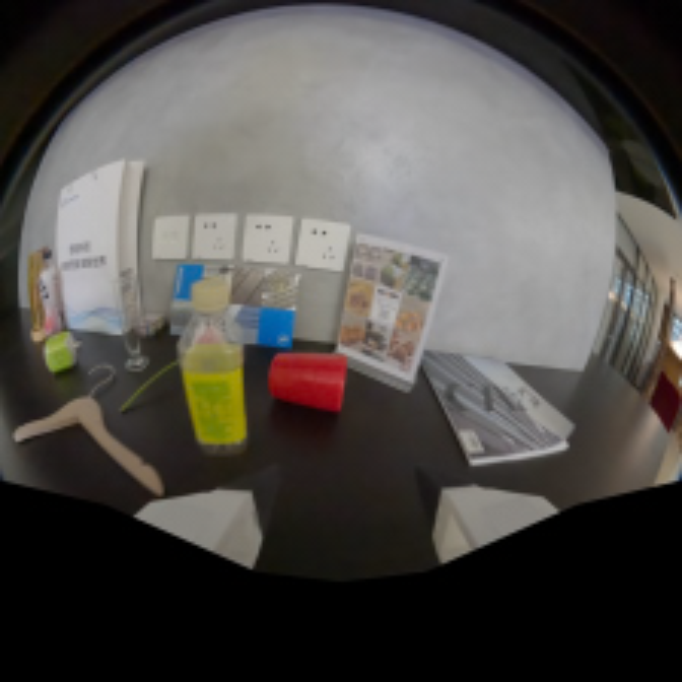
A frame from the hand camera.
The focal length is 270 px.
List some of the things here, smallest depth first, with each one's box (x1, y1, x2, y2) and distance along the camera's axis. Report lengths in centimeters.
- yellow liquid bottle: [180, 277, 247, 454], 19.4 cm
- red cup: [268, 353, 347, 411], 31.1 cm
- gray magazine: [423, 350, 572, 466], 35.8 cm
- clear glass: [113, 274, 149, 371], 38.5 cm
- white wall socket: [152, 216, 189, 259], 39.9 cm
- white wall socket: [192, 213, 237, 259], 41.2 cm
- white wall socket: [244, 213, 292, 265], 42.7 cm
- white wall socket: [295, 219, 350, 271], 44.0 cm

